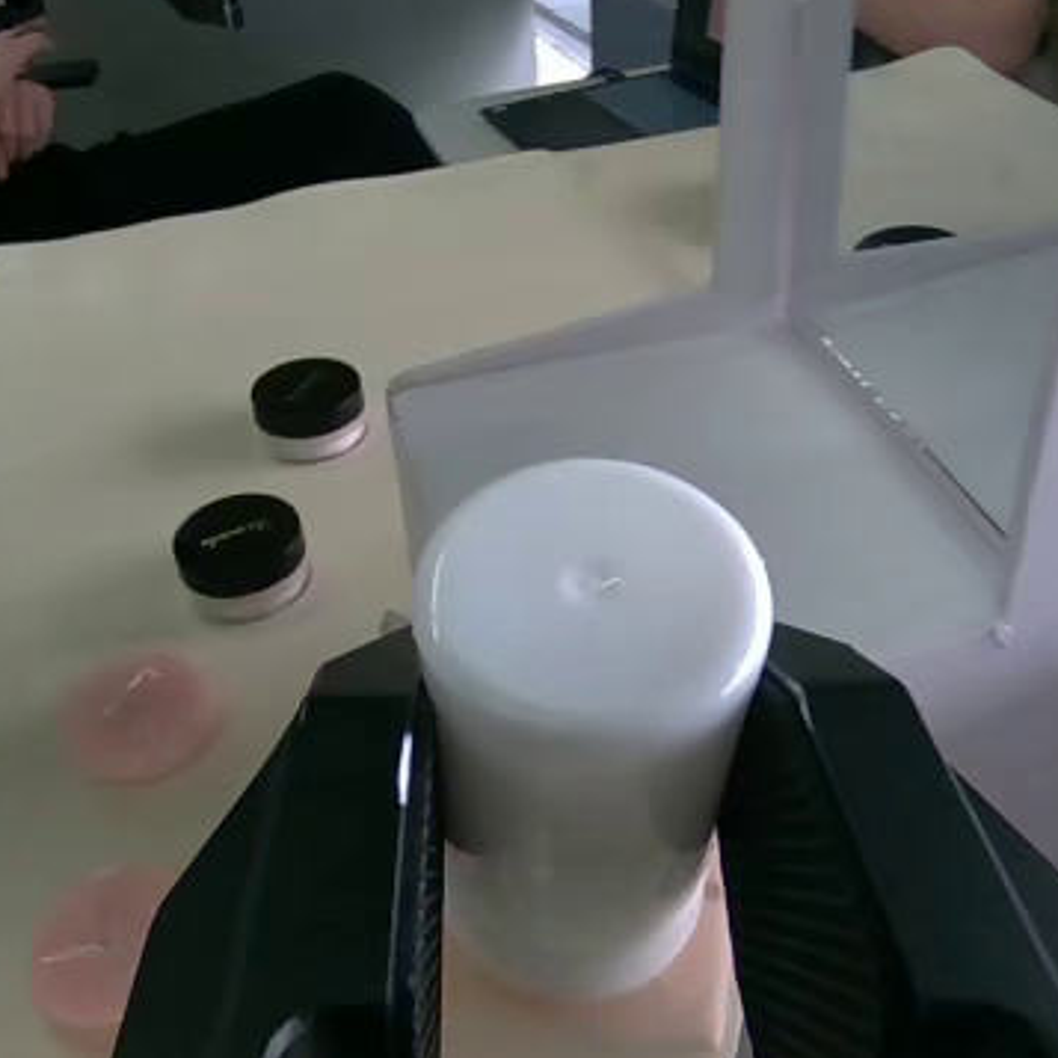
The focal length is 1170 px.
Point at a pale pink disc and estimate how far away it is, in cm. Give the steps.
Location: (146, 712)
Edge pixels: (76, 752), (208, 686)
Size in pixels = sqrt((208 - 76)^2 + (752 - 686)^2) = 148 px
Physical size: about 5.2 cm
Depth = focal length * physical size / size in pixels = 1170 * 5.2 / 148 = 41.1 cm
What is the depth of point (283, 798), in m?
0.071
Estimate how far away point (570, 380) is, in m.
0.356
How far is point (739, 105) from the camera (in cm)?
32.7
